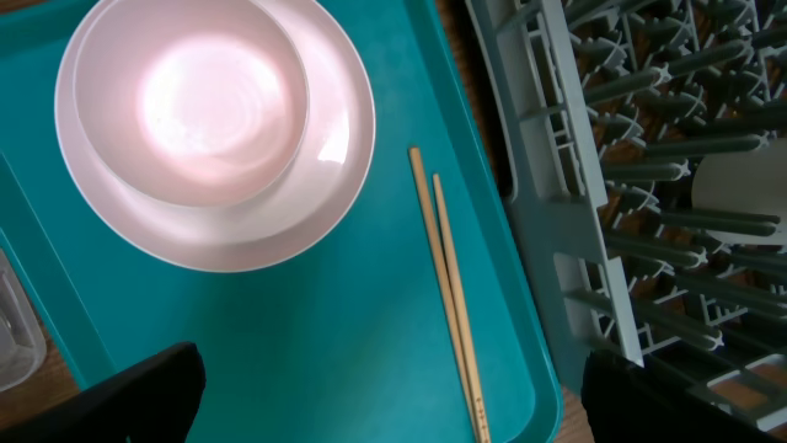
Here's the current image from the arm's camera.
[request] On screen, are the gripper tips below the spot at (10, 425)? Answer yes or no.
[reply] no
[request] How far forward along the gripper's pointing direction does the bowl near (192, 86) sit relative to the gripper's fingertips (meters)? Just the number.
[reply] 0.191
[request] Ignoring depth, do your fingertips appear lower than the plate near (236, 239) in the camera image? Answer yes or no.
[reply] yes
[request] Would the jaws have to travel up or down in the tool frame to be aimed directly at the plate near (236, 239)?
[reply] down
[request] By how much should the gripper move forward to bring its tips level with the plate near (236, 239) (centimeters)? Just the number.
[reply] 16.2
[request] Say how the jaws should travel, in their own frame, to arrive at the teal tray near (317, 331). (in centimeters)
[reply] left by 5.5, then down by 12.4, then forward by 15.2
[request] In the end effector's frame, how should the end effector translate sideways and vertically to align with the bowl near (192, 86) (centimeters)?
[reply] left by 12.7, then up by 3.9
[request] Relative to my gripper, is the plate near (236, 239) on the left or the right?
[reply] left
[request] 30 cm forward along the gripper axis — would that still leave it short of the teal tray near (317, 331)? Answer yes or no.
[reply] no
